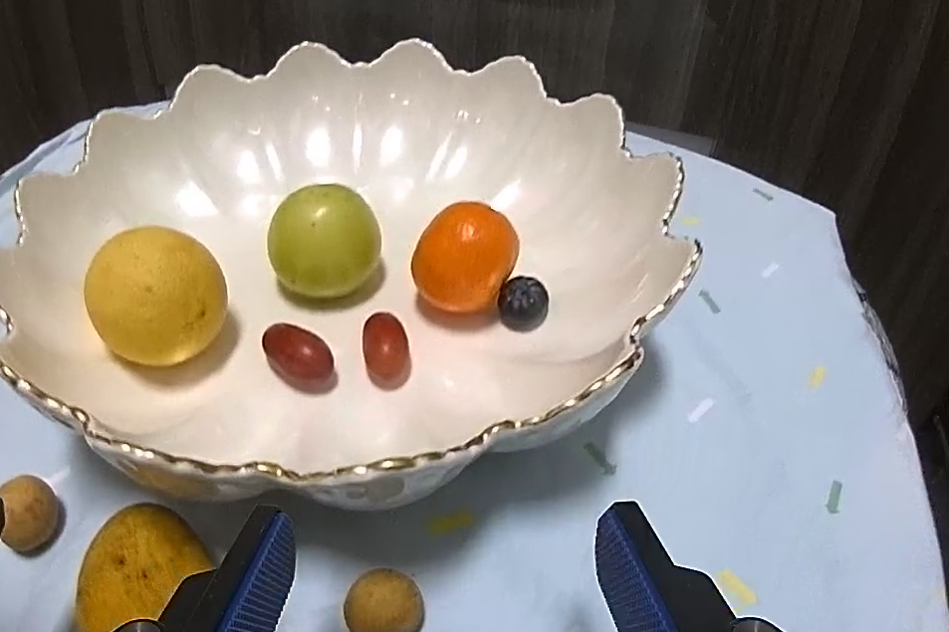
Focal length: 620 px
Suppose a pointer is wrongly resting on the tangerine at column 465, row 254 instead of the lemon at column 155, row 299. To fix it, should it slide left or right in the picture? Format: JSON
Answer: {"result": "left"}
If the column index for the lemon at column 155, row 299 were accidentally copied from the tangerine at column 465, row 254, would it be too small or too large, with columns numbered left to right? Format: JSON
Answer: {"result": "too large"}
